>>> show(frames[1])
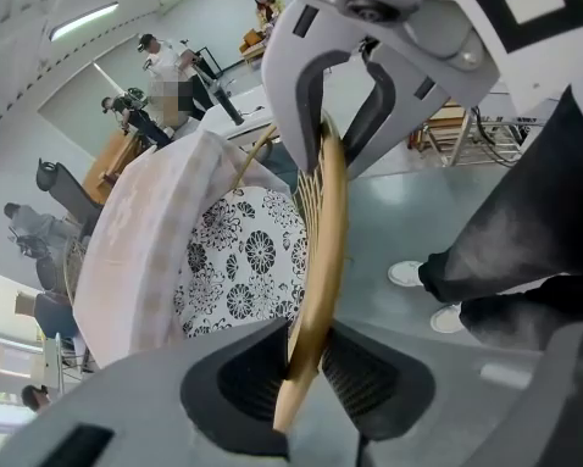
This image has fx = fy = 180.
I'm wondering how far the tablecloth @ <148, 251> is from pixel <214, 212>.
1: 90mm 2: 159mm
2
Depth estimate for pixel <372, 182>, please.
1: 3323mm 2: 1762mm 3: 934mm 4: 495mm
3
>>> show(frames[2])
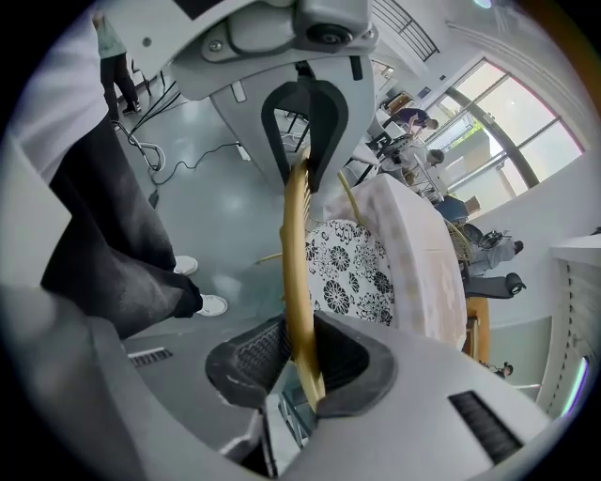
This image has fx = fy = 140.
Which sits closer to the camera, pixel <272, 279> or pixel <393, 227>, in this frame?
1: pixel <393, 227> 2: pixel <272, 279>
1
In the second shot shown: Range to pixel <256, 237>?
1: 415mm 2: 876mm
2
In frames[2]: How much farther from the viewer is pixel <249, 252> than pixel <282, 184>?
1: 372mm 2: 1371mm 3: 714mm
3
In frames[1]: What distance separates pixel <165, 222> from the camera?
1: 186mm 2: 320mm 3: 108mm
2
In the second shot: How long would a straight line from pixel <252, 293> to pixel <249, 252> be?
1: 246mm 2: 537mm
1
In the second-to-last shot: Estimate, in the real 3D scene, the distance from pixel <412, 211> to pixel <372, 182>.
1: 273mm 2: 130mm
1
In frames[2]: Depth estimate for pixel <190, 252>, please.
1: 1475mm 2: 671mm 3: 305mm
2
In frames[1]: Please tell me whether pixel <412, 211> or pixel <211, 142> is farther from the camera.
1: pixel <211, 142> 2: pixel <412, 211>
2
